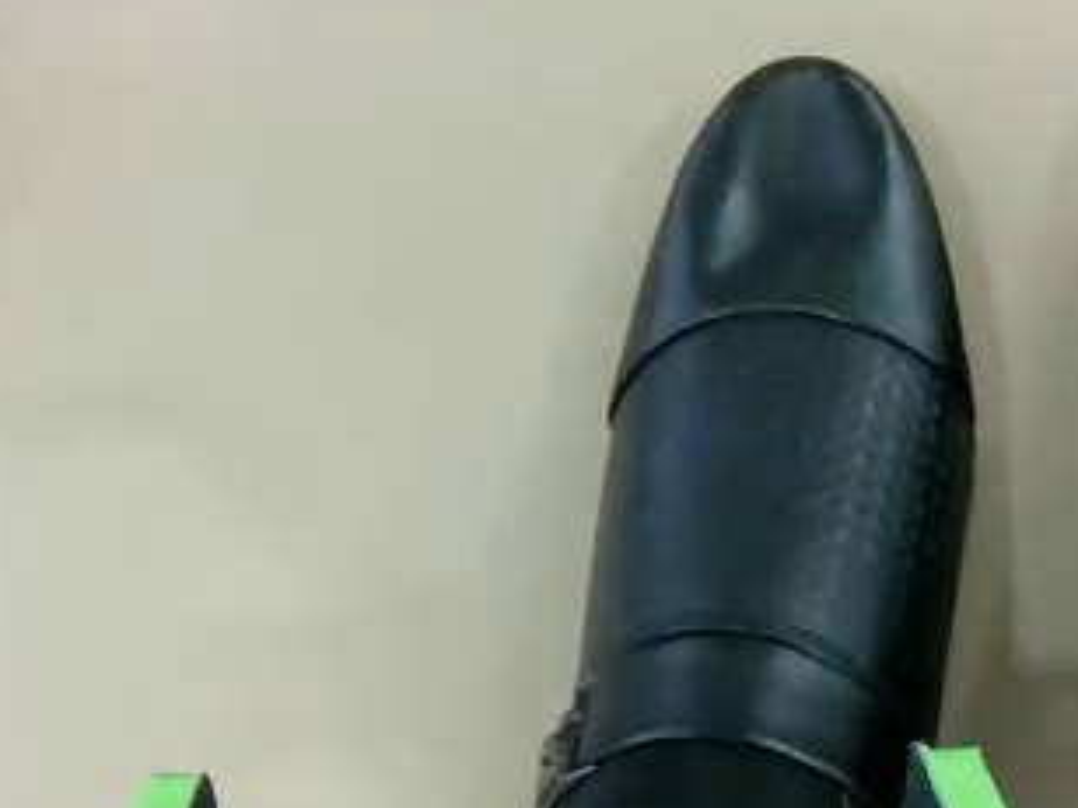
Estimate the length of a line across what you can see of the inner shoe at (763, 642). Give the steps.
True span ≈ 7.5 cm
Edges: (587, 619), (948, 666)
Span in the image = √((948 − 587)² + (666 − 619)²) = 364 px
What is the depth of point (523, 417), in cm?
33.7
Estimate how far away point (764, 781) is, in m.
0.207
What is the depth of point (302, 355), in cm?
36.7
